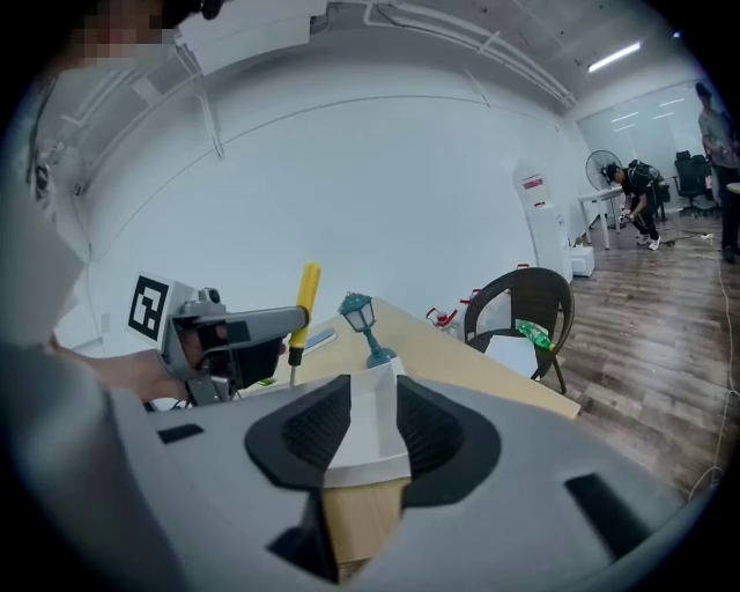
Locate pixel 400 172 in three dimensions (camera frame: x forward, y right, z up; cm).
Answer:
(104.8, 19.4, 80.8)

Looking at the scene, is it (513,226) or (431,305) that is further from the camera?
(513,226)

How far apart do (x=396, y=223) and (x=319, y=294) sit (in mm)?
649

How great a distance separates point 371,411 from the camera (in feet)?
0.855

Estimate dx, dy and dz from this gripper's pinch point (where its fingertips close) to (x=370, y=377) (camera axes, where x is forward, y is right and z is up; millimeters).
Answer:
(192, 4, -104)

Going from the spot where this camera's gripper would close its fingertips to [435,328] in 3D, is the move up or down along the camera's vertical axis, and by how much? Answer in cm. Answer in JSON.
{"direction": "down", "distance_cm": 4.9}

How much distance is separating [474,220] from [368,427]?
1484 millimetres

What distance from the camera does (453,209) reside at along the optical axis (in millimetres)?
1157

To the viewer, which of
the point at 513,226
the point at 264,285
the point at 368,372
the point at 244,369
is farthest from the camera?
the point at 513,226

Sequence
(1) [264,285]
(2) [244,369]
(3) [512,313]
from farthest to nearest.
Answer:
(1) [264,285]
(3) [512,313]
(2) [244,369]

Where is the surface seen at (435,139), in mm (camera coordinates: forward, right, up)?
(1081, 501, 1209)

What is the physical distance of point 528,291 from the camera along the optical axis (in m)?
0.684

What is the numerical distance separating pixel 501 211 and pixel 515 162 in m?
0.758

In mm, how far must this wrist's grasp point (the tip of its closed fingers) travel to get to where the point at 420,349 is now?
322

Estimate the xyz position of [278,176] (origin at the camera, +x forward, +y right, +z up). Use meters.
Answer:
(0.889, -0.581, 0.713)

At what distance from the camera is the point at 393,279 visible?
1.097 meters

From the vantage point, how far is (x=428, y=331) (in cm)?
45.5

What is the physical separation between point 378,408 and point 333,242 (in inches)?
36.06

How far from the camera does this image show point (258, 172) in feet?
2.817

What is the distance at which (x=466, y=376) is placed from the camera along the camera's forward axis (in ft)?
0.865

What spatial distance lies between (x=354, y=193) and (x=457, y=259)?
2.770 ft

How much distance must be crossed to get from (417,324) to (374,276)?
23.51 inches

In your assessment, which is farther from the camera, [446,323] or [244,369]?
[446,323]

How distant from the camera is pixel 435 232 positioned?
1.137m

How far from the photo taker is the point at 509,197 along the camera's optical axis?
4.207 ft

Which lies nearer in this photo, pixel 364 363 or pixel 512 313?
pixel 364 363

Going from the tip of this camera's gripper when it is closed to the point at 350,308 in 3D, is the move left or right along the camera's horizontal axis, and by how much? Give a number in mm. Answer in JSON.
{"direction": "left", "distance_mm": 37}
